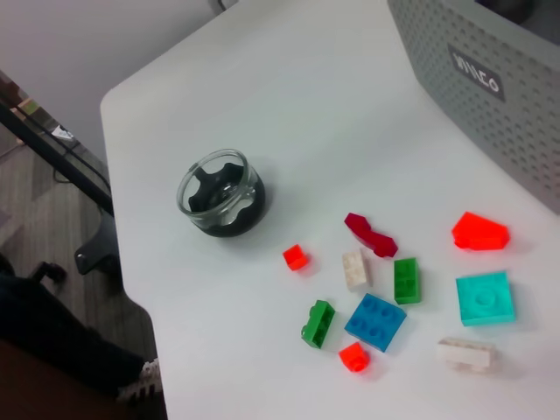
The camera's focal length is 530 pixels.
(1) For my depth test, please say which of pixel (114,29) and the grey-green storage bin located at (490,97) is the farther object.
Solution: pixel (114,29)
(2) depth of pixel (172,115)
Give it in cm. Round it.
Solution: 66 cm
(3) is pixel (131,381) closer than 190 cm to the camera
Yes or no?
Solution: yes
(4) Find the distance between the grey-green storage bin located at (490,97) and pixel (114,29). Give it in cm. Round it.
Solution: 61 cm
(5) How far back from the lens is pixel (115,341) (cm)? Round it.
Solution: 156 cm
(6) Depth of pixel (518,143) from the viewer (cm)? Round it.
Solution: 33 cm
